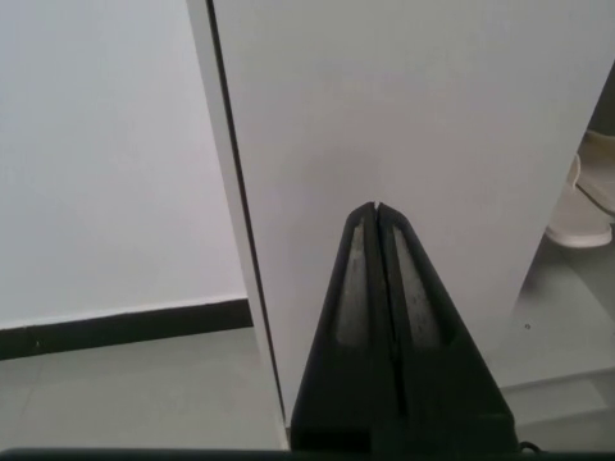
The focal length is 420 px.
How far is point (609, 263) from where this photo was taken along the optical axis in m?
0.576

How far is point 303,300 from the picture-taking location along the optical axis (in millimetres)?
351

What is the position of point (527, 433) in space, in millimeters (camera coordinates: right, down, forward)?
(334, 309, 607)

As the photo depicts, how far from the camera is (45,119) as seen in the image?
1.697 feet

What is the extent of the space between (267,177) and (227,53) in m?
0.078

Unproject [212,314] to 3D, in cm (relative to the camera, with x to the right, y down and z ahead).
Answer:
(-16.4, 14.5, 74.1)

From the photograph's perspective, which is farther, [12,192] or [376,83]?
[12,192]

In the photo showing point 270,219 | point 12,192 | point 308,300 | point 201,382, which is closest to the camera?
point 270,219

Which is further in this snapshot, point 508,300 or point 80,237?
point 80,237

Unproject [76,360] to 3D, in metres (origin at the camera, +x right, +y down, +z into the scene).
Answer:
(-0.391, 0.221, 0.742)

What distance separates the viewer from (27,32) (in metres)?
0.461

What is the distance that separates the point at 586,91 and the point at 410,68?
13.0 cm

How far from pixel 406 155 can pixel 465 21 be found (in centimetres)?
8.6

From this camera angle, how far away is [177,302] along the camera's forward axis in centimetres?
72.5

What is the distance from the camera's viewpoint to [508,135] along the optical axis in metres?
0.281

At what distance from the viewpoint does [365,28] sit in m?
0.224

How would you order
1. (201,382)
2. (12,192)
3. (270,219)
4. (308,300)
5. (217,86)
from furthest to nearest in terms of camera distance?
1. (201,382)
2. (12,192)
3. (308,300)
4. (270,219)
5. (217,86)

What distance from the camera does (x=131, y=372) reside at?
720 mm

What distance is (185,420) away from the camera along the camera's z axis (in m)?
0.659

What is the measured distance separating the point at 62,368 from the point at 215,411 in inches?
11.00

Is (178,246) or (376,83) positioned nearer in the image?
(376,83)

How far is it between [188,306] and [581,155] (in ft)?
2.057

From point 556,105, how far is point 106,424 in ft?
2.372
